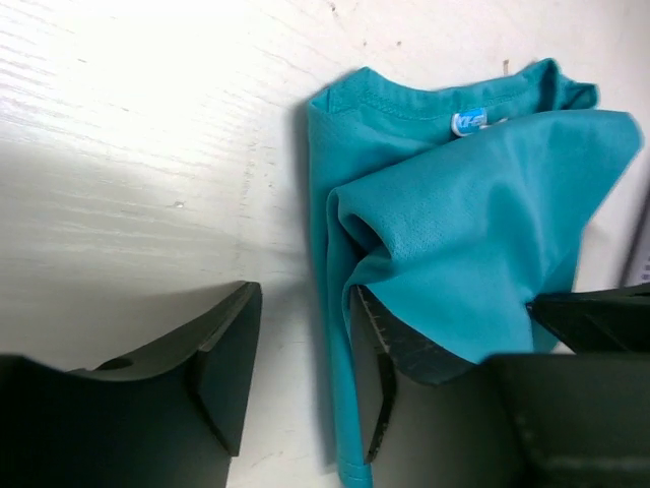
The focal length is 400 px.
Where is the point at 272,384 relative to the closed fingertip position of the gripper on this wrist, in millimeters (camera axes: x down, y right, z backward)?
(41, -13, -18)

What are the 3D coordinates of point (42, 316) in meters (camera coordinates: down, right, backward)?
(0.019, -0.077, -0.110)

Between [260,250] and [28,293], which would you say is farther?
[260,250]

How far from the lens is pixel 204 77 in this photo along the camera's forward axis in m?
0.12

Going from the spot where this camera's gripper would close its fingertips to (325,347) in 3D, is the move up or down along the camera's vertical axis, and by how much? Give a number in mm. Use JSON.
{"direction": "down", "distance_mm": 28}

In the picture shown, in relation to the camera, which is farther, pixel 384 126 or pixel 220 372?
pixel 384 126

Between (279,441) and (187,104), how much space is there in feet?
0.47

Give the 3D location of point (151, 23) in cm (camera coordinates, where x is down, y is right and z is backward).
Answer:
(-6.2, -4.6, -11.0)

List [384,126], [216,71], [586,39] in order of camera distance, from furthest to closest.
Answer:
[586,39], [384,126], [216,71]

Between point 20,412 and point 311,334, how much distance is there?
0.14m

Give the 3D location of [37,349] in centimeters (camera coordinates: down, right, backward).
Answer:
(2.8, -7.9, -11.1)

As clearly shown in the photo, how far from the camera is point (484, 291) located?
0.22 m

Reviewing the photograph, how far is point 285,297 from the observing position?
161 millimetres

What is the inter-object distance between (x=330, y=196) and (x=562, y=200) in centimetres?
16.2

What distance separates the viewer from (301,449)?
188 mm

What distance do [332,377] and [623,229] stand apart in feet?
1.31

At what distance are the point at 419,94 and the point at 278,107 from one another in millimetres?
71

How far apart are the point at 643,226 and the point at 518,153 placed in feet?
1.23

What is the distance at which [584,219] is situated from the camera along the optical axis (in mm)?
244

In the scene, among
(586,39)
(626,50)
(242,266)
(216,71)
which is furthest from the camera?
(626,50)

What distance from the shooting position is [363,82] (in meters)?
0.15

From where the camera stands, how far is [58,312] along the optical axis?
112 mm

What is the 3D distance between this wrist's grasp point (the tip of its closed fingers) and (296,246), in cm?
2.0

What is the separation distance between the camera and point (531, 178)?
206 millimetres

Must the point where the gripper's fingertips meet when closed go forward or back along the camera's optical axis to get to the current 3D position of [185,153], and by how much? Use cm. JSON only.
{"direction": "back", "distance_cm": 2.6}

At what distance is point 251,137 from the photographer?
0.14 m

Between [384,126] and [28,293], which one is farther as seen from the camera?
[384,126]
